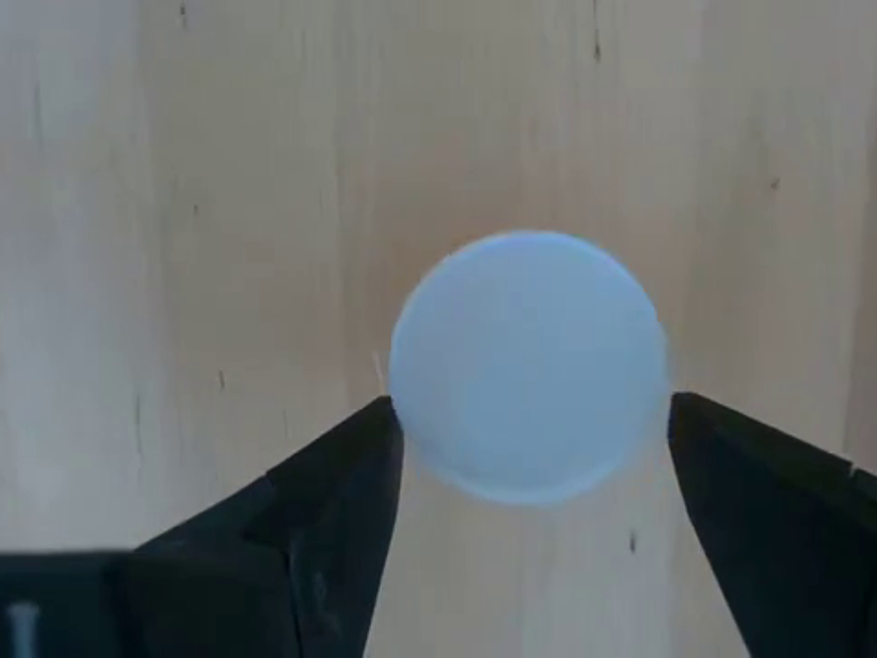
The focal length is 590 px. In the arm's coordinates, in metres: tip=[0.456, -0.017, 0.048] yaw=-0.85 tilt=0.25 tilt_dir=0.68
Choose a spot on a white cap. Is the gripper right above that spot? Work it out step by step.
White cap: at (528, 377)
Where the gripper would land: (534, 425)
Error right in the image: about -0.003 m
Error up in the image: about 0.012 m
Image right, in the arm's axes = (cos(yaw), sin(yaw)) = (cos(-0.85), sin(-0.85)) = (0.660, -0.751)
Image up, in the arm's axes = (-sin(yaw), cos(yaw)) = (0.751, 0.660)
Move = error right * image right + error up * image up = -0.003 * (0.660, -0.751) + 0.012 * (0.751, 0.660) = (0.007, 0.010) m
Target = tip + move = (0.456, -0.017) + (0.007, 0.010) = (0.463, -0.007) m
Length of the move = sqrt(0.007^2 + 0.010^2) = 0.012 m
Lined up (within 0.02 m)? 0.012 < 0.02, so yes
